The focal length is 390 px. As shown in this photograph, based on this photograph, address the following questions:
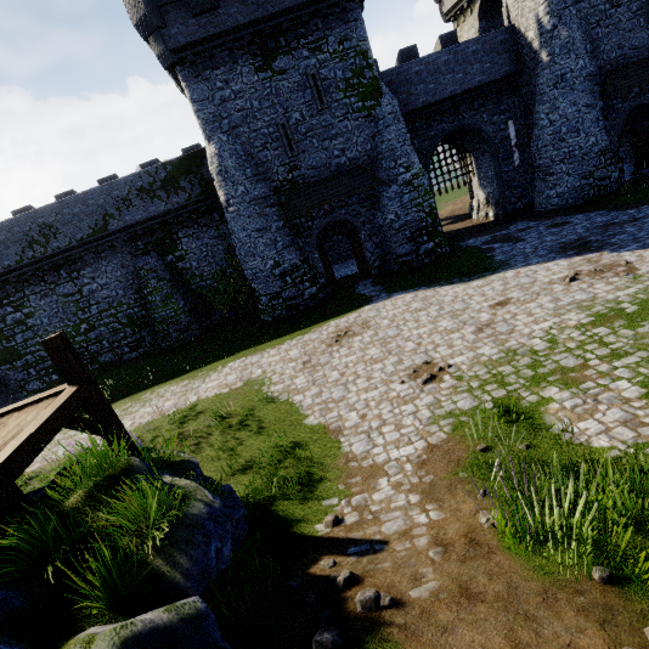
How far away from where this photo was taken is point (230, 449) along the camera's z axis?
10.9 metres

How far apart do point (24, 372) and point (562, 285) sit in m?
30.6

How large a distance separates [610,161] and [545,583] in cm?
2690

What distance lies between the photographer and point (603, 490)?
611cm

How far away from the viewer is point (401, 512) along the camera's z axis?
275 inches

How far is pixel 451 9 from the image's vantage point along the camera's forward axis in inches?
1105

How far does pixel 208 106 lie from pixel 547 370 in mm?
19775

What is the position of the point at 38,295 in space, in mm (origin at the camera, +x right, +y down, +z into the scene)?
(-17788, -1775, 24252)

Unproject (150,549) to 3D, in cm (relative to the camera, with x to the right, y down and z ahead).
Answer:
(-194, 250, 433)

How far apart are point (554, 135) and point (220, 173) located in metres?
19.6

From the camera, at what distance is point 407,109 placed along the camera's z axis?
79.0ft

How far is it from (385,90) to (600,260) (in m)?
14.4

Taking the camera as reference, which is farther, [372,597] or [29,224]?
[29,224]

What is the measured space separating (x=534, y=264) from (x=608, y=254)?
8.36 feet

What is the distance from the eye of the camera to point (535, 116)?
2427cm

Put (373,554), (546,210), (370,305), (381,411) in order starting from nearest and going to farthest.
(373,554) → (381,411) → (370,305) → (546,210)

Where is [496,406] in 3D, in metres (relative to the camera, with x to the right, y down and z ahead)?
(3.80, 1.81, 8.57)

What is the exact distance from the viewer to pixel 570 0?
21.1 metres

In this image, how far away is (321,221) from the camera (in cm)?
2247

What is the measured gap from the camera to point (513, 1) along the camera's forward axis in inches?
911

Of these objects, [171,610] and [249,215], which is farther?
[249,215]

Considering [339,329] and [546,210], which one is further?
[546,210]

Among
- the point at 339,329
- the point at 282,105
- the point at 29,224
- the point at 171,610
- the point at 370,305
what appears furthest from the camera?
the point at 29,224
